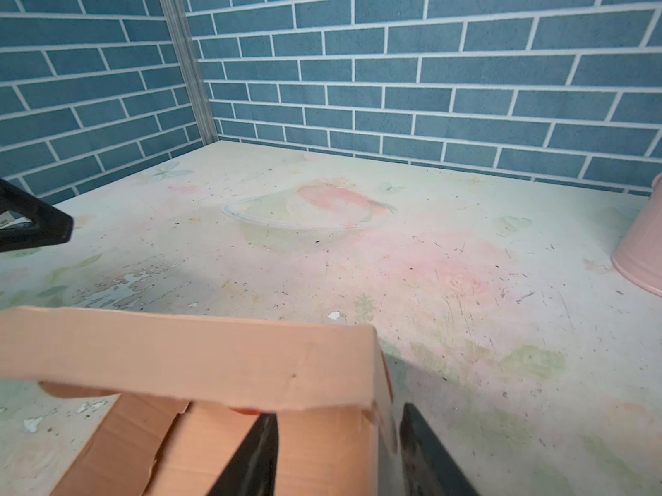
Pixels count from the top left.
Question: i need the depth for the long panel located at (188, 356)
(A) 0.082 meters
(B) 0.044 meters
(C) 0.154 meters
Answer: (A)

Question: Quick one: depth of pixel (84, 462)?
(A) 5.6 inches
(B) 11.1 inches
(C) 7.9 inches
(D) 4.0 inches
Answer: (A)

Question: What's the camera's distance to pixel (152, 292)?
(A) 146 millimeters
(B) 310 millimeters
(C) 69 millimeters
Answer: (B)

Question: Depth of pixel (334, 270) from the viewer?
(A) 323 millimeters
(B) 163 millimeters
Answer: (A)

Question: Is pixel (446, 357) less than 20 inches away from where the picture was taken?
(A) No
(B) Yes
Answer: (B)

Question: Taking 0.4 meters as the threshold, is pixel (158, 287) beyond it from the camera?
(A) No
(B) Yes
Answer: (A)

